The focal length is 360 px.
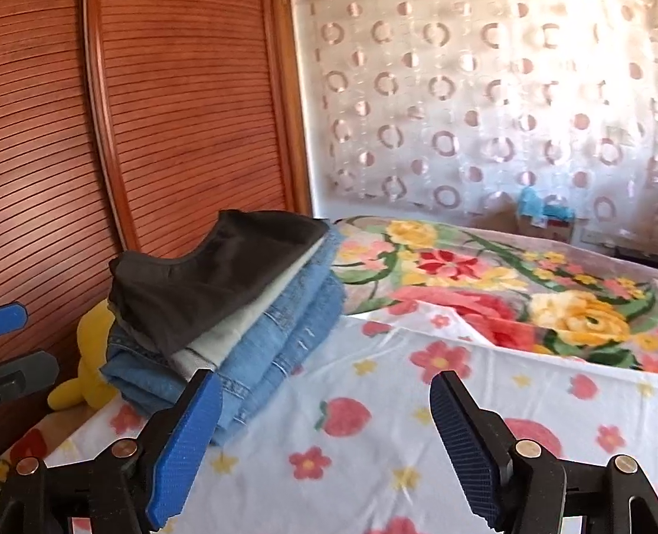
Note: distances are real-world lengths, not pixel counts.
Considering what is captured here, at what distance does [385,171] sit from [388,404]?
197.1cm

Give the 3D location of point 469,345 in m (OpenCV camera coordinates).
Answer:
(0.178, 0.097, 0.453)

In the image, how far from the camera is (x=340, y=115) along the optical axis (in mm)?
2196

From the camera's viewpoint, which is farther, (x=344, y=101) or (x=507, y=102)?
(x=344, y=101)

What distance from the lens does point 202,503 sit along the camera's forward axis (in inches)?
11.21

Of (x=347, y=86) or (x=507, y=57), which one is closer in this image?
(x=507, y=57)

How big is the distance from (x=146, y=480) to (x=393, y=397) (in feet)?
1.178

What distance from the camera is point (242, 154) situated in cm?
117.4

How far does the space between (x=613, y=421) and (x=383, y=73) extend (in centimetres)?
208.3

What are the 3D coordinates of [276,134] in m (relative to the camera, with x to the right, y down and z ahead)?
(-0.184, -0.474, 1.300)

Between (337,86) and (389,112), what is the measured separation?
1.208 feet

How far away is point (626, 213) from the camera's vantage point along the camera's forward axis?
1541mm

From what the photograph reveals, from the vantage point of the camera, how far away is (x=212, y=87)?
100.5 centimetres

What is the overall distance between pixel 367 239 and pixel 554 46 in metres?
1.437

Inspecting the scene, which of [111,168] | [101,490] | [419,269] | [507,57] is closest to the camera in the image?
[101,490]

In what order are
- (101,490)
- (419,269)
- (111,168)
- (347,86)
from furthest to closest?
(347,86)
(419,269)
(111,168)
(101,490)

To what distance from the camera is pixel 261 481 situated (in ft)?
1.010

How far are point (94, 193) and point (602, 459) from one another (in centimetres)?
98.2

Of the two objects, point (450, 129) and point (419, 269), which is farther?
point (450, 129)

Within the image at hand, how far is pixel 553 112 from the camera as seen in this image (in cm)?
159.1

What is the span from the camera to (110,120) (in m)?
0.736

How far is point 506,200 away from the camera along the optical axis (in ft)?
6.219

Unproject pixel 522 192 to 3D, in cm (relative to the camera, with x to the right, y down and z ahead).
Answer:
(102.9, -41.3, 183.4)
